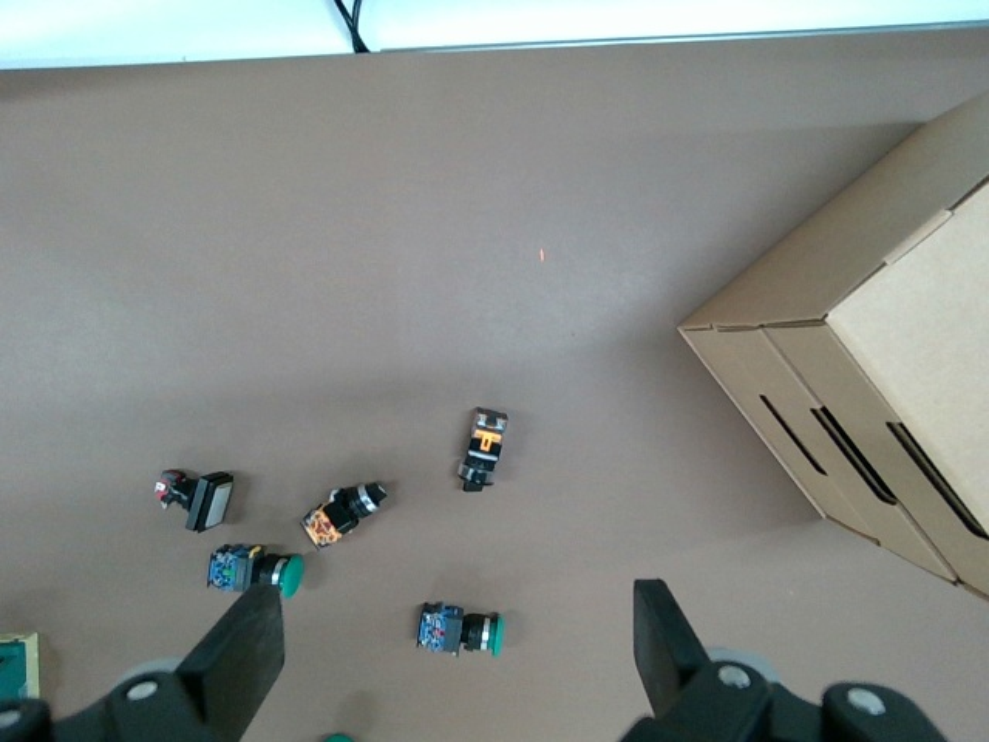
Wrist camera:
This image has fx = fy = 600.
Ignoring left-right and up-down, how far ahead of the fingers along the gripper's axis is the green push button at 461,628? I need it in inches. The fingertips would come level with the green push button at 461,628 after a forward move of 14.4 inches.
